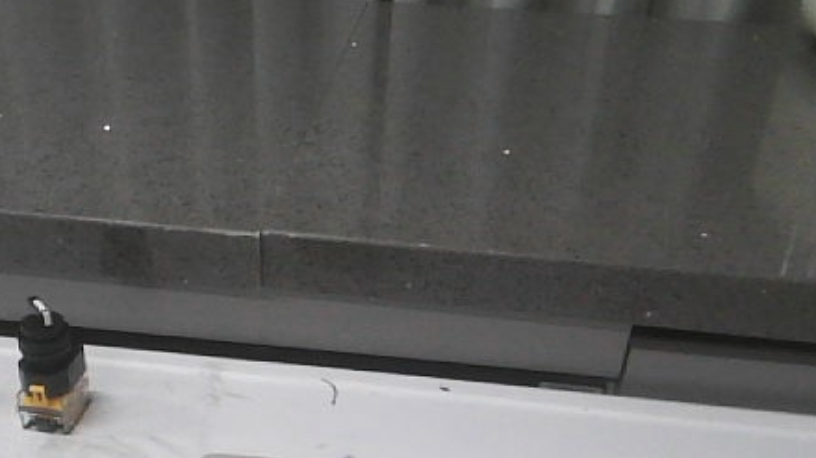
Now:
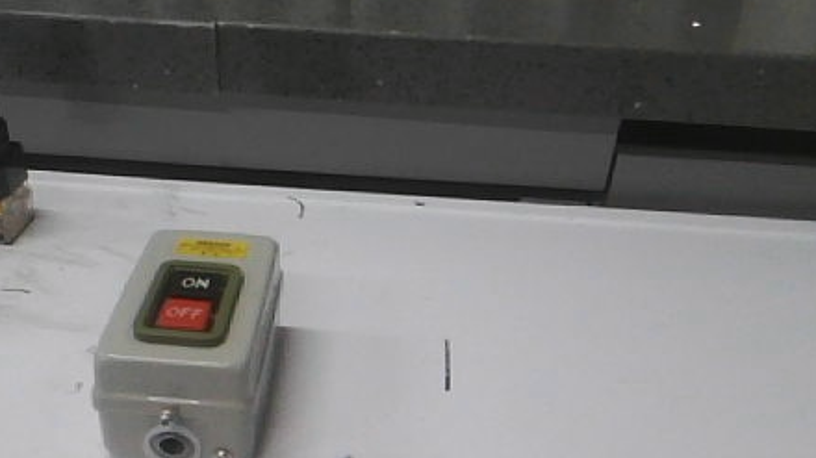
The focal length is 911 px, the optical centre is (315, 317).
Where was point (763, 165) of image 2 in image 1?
[769, 365]
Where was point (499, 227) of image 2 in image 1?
[519, 418]
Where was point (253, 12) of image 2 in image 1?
[294, 216]
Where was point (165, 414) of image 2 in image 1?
out of view
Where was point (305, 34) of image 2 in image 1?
[341, 243]
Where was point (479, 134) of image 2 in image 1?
[501, 327]
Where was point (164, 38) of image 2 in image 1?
[213, 243]
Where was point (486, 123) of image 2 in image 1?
[508, 318]
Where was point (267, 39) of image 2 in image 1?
[307, 247]
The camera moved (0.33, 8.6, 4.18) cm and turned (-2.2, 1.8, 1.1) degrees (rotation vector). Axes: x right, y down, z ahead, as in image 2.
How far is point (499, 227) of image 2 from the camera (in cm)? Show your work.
Match in image 1: (519, 418)
Lens distortion: small
With the camera's turn undone = (519, 418) rotated by (2.2, -1.8, -1.1) degrees = (490, 379)
Disparity in y = 379 - 227 = 152 px
Pixels from centre = 379 - 317 = 62 px
Depth = (focal length · move down - pixels from centre · move ahead) / disparity = (911 · 8.6 - 62 · 4.18) / 152 = (7834.6 - 259.16) / 152 = 7575.44 / 152 = 49.8 cm
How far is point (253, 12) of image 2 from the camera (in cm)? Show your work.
Match in image 1: (294, 216)
Lens distortion: small
With the camera's turn undone = (294, 216) rotated by (2.2, -1.8, -1.1) degrees = (263, 181)
Disparity in y = 181 - 12 = 169 px
Pixels from centre = 181 - 317 = -136 px
Depth = (focal length · move down - pixels from centre · move ahead) / disparity = (911 · 8.6 - (-136) · 4.18) / 169 = (7834.6 - (-568.48)) / 169 = 8403.08 / 169 = 49.7 cm
